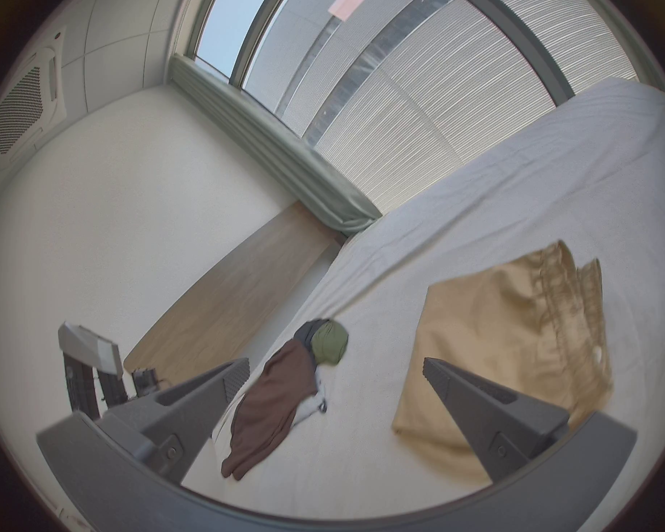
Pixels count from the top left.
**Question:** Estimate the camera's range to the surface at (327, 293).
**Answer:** 828 millimetres.

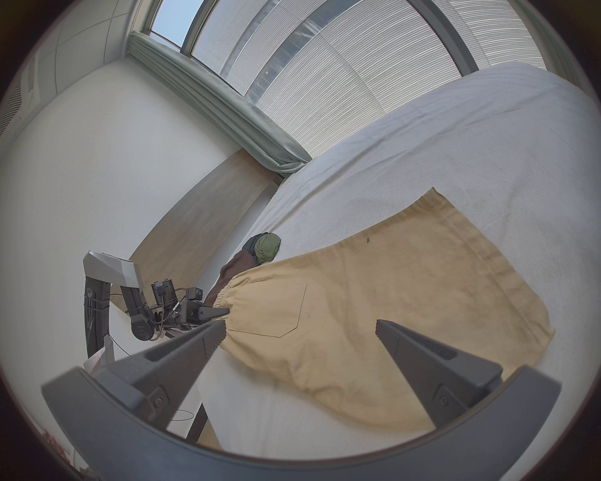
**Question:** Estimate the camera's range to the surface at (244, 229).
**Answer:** 1109 millimetres.

